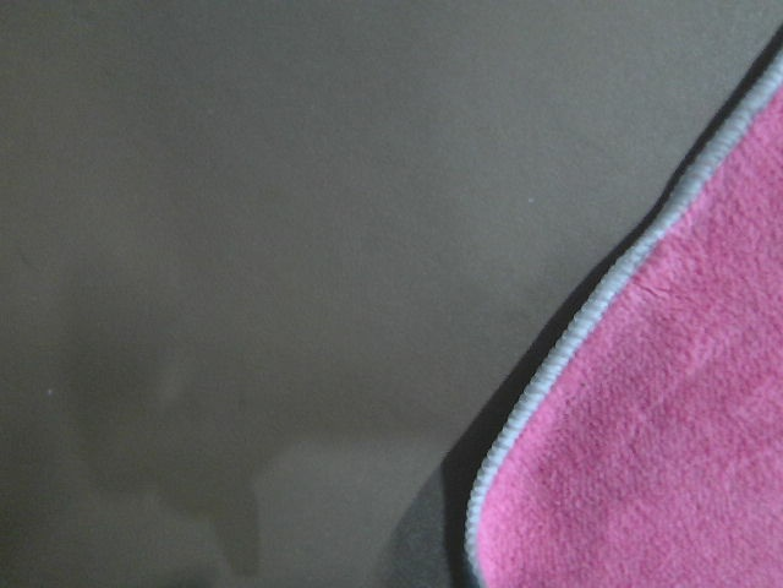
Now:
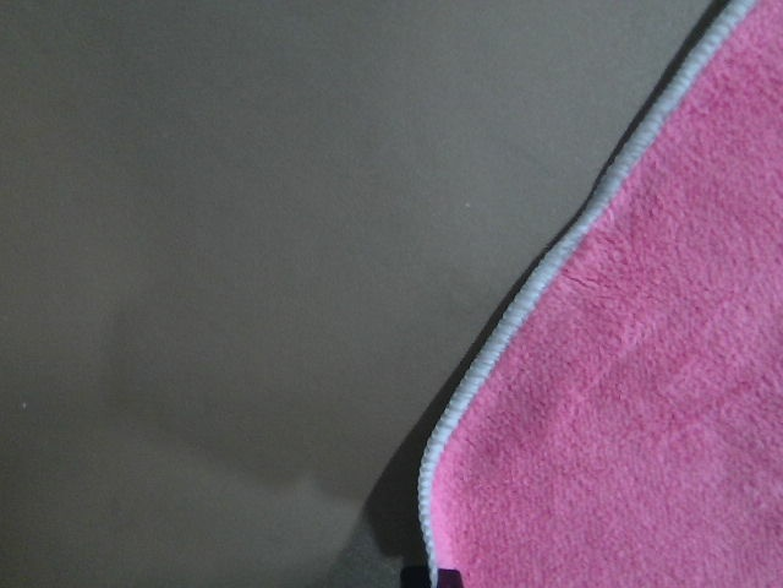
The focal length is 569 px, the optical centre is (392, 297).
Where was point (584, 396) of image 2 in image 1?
[646, 415]
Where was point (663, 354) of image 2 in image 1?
[735, 374]
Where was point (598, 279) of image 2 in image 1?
[670, 290]
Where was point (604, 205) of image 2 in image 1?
[683, 209]
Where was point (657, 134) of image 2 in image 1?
[744, 133]
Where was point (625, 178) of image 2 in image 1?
[707, 180]
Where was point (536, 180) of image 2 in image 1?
[607, 177]
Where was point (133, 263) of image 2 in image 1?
[170, 247]
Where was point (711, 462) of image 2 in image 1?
[781, 493]
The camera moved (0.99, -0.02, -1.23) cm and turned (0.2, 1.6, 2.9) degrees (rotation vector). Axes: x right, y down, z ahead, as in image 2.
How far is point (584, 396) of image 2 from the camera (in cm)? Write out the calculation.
Match in image 1: (646, 415)
Lens distortion: small
Without the rotation = (646, 415) rotated by (-0.2, -1.6, -2.9) degrees = (633, 403)
Parallax in x = 633 - 584 = 49 px
Pixels from centre = 633 - 392 = 241 px
Depth = (focal length * move right - pixels from centre * move ahead) / parallax = (569 * 0.99 - 241 * (-1.23)) / 49 = (563.31 - (-296.43)) / 49 = 859.74 / 49 = 17.5 cm
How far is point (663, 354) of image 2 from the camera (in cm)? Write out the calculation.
Match in image 1: (735, 374)
Lens distortion: small
Without the rotation = (735, 374) rotated by (-0.2, -1.6, -2.9) degrees = (717, 358)
Parallax in x = 717 - 663 = 54 px
Pixels from centre = 717 - 392 = 325 px
Depth = (focal length * move right - pixels from centre * move ahead) / parallax = (569 * 0.99 - 325 * (-1.23)) / 54 = (563.31 - (-399.75)) / 54 = 963.06 / 54 = 17.8 cm
